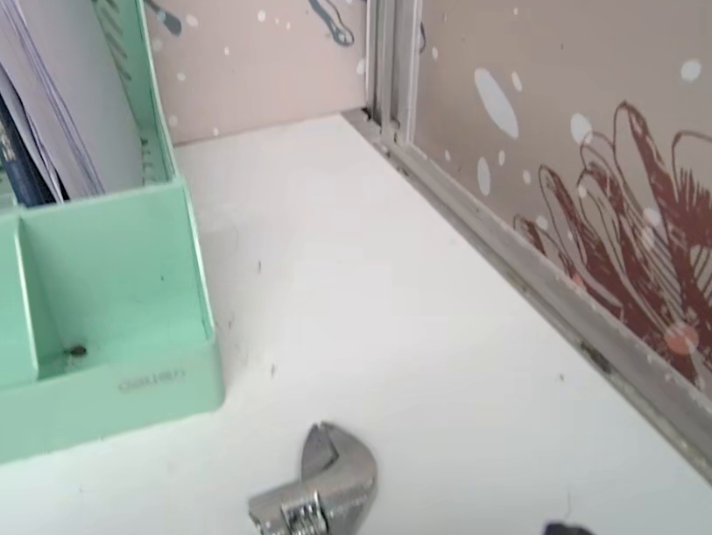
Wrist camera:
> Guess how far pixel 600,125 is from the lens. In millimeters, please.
Depth: 403 millimeters.
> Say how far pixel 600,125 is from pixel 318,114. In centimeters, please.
The distance is about 29.1 centimeters.
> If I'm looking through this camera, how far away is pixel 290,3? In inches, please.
Roughly 21.2 inches from the viewpoint.
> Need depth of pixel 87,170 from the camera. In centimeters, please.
Around 29.2 centimeters.
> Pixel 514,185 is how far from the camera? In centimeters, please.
Roughly 49.2 centimeters.
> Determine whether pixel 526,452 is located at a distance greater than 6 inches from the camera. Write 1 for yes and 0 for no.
1
